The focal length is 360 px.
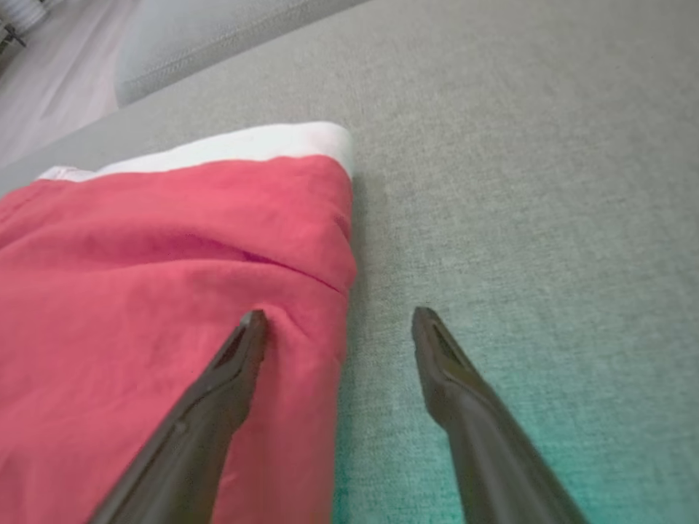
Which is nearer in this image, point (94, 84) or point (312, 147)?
point (312, 147)

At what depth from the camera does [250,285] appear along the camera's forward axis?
0.343 feet

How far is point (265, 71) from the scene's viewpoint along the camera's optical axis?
0.806ft

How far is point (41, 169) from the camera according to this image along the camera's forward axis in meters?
0.274

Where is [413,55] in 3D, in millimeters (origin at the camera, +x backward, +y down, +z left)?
(-204, -112, -35)

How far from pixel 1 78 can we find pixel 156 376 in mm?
3059

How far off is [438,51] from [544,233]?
0.415ft

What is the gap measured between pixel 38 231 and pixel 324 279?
109 millimetres

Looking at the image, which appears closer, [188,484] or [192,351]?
[188,484]

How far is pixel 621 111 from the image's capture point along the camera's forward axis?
148mm

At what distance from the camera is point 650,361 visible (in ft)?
0.331

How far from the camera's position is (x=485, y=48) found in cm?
19.1

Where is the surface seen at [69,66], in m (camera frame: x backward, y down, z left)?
(-1.696, -0.949, 1.352)

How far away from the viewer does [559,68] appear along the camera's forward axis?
16.9 cm

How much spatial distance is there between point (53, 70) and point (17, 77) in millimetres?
436

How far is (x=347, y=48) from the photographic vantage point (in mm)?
230

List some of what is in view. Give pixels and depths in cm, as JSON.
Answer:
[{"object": "folded garment", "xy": [122, 314], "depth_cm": 10.0}]

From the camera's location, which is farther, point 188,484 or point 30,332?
point 30,332
